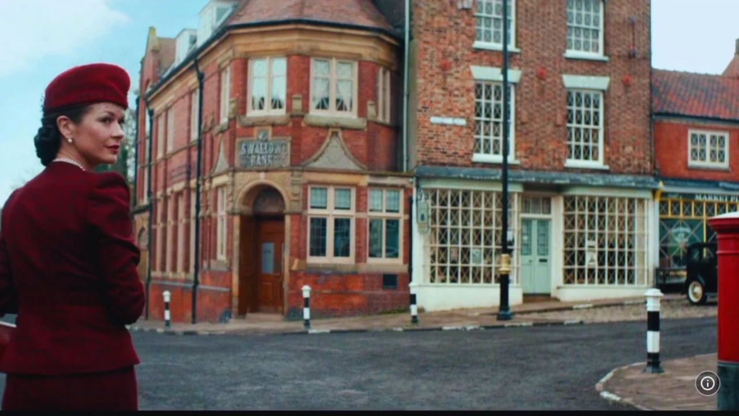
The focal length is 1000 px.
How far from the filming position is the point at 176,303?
1252 inches

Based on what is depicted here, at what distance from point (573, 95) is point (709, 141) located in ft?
16.0

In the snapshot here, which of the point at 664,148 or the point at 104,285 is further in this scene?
the point at 664,148

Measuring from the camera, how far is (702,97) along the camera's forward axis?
1180 inches

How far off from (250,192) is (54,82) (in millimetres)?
22104

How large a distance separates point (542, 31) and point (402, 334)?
1165cm

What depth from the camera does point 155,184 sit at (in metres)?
36.7

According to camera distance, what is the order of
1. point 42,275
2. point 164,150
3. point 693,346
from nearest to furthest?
point 42,275
point 693,346
point 164,150

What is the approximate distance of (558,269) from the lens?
26703 mm

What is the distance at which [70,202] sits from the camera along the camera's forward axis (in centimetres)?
312

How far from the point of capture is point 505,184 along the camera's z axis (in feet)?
69.9

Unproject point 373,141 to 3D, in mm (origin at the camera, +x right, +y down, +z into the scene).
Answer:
(95, -1677, 25406)

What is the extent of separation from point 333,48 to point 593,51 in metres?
7.53

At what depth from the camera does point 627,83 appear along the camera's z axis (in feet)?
90.5

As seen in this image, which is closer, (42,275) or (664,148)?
(42,275)

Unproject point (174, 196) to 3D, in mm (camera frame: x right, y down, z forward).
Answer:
(-6468, -374, 33250)

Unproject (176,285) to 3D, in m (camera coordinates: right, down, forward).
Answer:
(-6.15, 2.47, 31.89)

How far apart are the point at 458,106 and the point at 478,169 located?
1672 millimetres

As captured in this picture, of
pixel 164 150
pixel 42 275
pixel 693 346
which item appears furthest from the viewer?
pixel 164 150

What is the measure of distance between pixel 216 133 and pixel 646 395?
1925 cm

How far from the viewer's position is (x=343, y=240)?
81.5 feet

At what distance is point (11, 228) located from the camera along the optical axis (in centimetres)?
320
